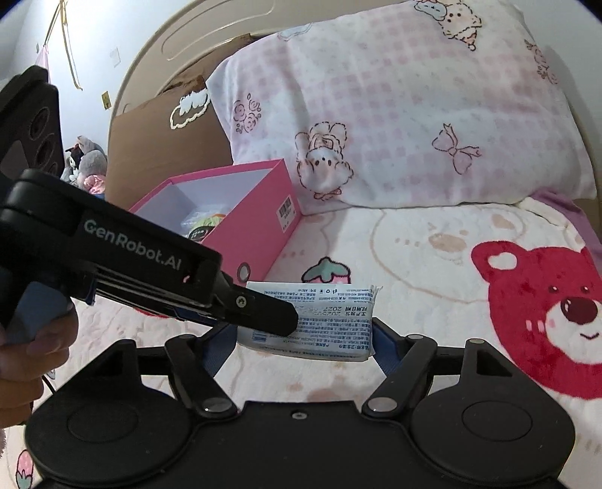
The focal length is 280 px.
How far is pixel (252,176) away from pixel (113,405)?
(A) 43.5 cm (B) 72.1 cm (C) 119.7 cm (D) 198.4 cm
(A) 43.5 cm

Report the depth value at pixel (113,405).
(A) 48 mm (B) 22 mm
(A) 48 mm

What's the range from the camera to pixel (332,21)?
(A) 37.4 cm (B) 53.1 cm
(A) 37.4 cm

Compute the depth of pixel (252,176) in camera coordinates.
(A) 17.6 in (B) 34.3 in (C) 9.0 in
(A) 17.6 in

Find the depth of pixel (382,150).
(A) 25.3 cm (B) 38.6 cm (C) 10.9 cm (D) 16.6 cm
(B) 38.6 cm

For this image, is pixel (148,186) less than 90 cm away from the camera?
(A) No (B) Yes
(B) Yes

